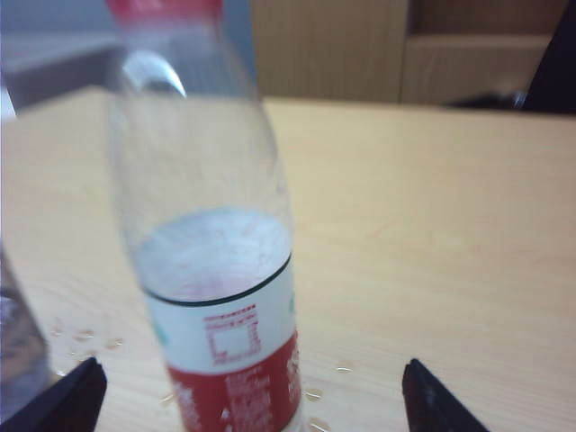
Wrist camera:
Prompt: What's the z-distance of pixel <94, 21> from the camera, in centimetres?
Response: approx. 207.9 centimetres

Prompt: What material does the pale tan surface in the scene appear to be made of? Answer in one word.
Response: Wood

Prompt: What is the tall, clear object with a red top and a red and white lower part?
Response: It is a plastic bottle.

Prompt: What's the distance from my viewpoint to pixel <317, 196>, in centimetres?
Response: approx. 46.9 centimetres

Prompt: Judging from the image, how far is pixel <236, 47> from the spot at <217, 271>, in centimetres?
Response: approx. 188.8 centimetres

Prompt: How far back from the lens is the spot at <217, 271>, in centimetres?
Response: approx. 13.3 centimetres

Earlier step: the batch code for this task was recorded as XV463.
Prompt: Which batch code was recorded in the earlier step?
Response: The recorded batch code was XV463.

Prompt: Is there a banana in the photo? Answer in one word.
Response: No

